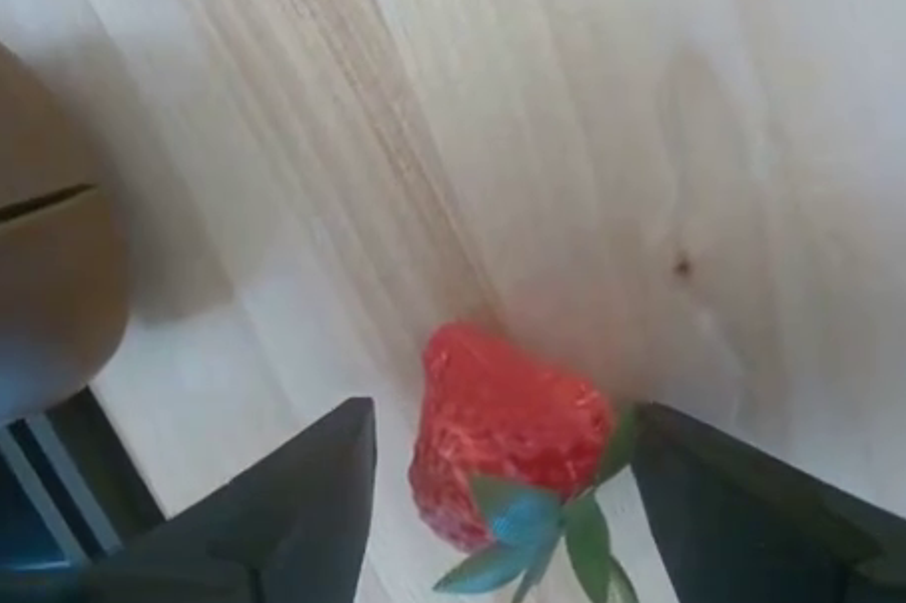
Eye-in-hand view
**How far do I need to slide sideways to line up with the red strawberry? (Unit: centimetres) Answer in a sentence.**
Relative to the jaws, the side-to-side position of the red strawberry is 0.3 centimeters left.

